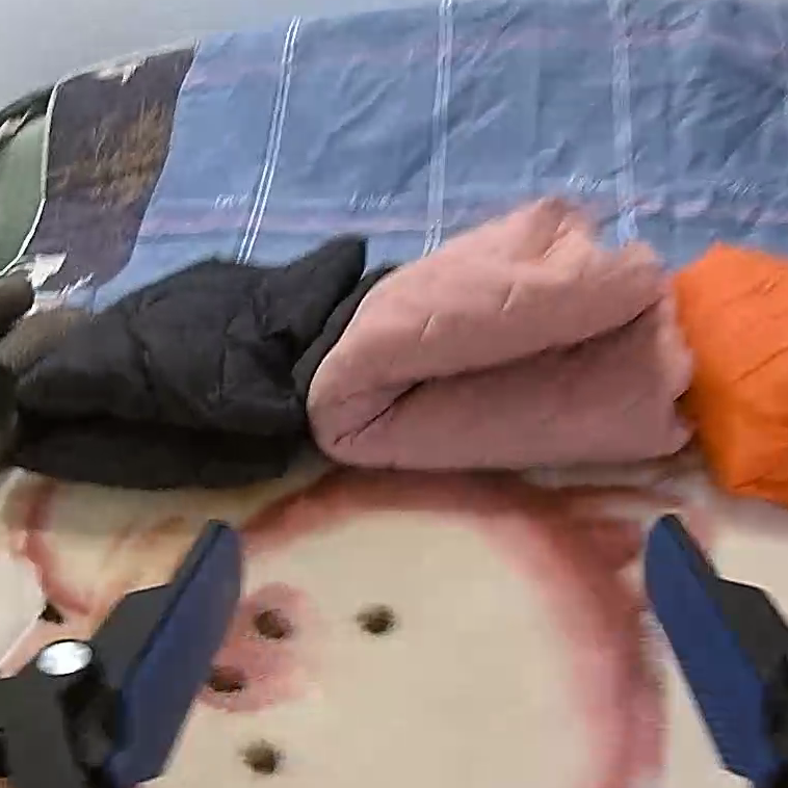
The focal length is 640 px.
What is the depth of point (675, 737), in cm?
23.9
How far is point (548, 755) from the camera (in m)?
0.249
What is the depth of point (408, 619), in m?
0.331
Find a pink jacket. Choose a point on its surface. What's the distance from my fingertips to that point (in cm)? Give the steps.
Where the fingertips would meet: at (456, 539), depth ≈ 12.9 cm
Pink jacket: at (509, 360), depth ≈ 40.8 cm
Ahead = object depth − fingertip depth = 40.8 − 12.9 = 27.9 cm
Right of the fingertips ≈ 3.6 cm
Down from the fingertips ≈ -3.8 cm
Straight-line distance = √(ahead² + right² + down²) = √(27.9² + 3.6² + (-3.8)²) = 28.4 cm
